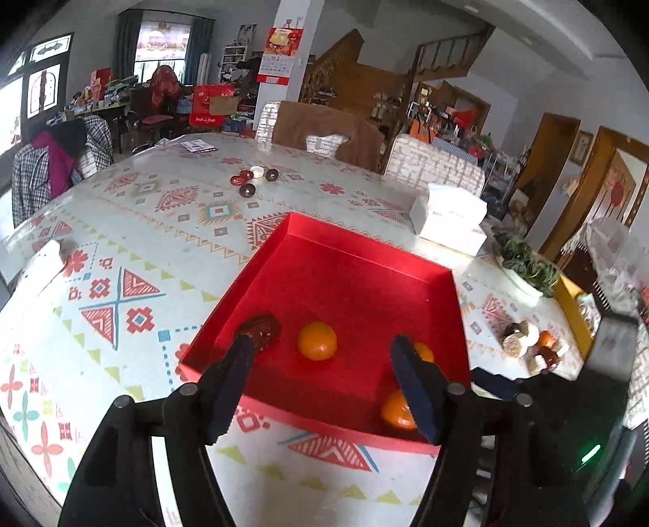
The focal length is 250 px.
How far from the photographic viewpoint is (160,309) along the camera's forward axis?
0.673 feet

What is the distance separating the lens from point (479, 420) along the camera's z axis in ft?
0.183

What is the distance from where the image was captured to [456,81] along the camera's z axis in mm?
2977

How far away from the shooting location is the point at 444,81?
2972 millimetres

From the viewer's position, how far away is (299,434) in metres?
0.159

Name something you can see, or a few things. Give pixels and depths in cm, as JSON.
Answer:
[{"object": "tissue box", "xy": [448, 217], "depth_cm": 39.4}, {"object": "patterned tablecloth", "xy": [122, 251], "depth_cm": 24.0}, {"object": "orange", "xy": [317, 341], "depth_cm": 19.6}, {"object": "red tray", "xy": [365, 251], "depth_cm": 32.3}, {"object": "dark reddish fruit", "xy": [262, 327], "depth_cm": 19.5}]

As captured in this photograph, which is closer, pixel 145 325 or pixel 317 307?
pixel 145 325

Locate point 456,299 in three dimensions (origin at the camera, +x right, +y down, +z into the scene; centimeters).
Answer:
(15.9, 3.1, 26.5)

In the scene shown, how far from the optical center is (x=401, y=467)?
0.148 metres

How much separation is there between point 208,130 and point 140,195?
2.387 m

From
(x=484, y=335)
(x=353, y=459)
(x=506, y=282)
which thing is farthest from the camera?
(x=506, y=282)

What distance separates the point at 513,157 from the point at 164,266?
14.254ft

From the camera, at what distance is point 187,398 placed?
65 mm

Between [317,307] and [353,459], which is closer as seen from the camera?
[353,459]

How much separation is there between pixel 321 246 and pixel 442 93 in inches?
179.49

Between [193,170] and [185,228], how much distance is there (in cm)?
22.7

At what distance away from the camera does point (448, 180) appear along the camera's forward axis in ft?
2.695

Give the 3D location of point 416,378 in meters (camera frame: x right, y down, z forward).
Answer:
(0.034, 0.039, 0.081)
